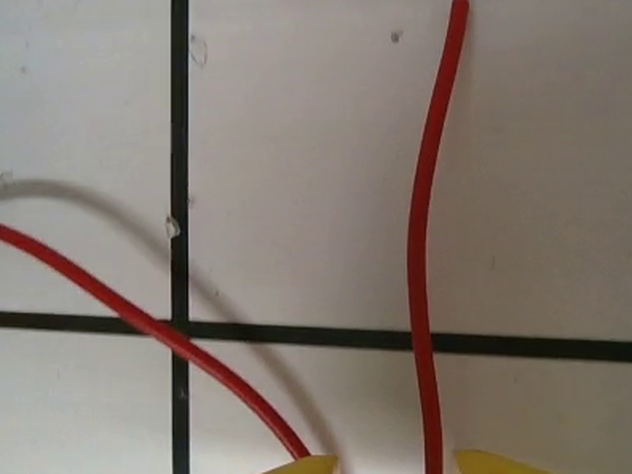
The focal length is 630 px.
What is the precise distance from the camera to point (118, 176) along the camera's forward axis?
135 mm

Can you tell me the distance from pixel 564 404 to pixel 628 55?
0.205ft

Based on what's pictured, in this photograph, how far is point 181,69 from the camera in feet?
0.427

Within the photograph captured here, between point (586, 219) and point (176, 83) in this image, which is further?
point (176, 83)

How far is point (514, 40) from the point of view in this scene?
4.34 inches

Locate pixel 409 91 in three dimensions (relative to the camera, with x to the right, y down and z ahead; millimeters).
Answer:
(17, -27, 116)

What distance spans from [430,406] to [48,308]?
84 millimetres

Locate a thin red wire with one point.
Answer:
(420, 217)

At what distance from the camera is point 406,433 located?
0.385 ft

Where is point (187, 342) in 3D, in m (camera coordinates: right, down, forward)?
(-0.025, 0.021, 0.129)

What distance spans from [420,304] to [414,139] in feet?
0.100

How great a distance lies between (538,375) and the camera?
110 millimetres

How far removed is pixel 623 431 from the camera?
10.6 cm

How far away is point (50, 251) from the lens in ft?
0.458

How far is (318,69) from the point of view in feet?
0.399

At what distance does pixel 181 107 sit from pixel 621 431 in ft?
0.341

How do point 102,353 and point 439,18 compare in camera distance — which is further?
point 102,353

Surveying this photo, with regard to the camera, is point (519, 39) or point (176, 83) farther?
point (176, 83)
